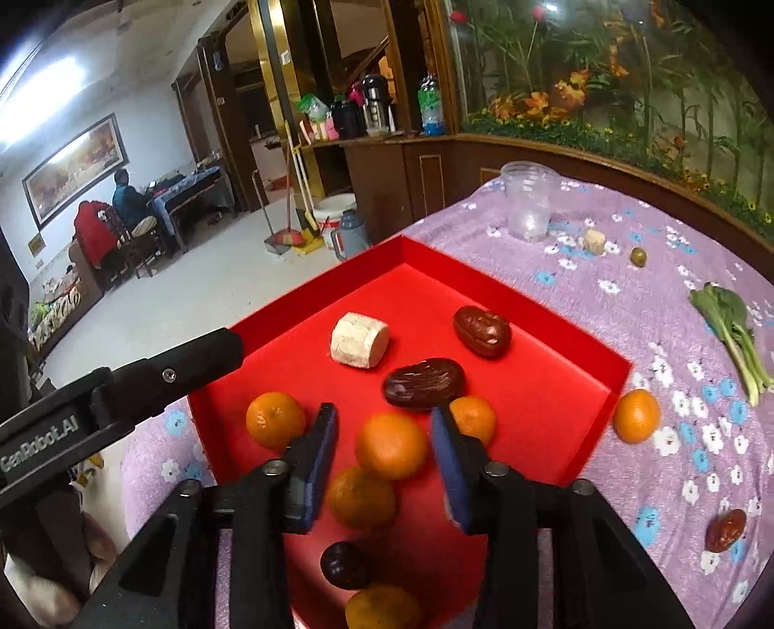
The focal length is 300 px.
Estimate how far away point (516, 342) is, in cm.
20.9
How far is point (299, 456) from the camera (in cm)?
8.3
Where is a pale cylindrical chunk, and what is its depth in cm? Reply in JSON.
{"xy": [359, 340], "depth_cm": 19.3}
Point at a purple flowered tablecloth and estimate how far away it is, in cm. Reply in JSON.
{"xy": [629, 300], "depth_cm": 22.5}
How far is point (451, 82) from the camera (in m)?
0.951
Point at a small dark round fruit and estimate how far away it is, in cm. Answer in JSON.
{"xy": [345, 565], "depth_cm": 10.3}
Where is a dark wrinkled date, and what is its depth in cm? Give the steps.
Position in the image: (424, 383)
Edges: (385, 399), (464, 373)
Span in pixels = √((464 − 385)² + (399 − 373)²) = 83 px
True span ≈ 4.9 cm
Distance = focal length × true span ÷ span in pixels = 300 × 4.9 ÷ 83 = 17.7 cm
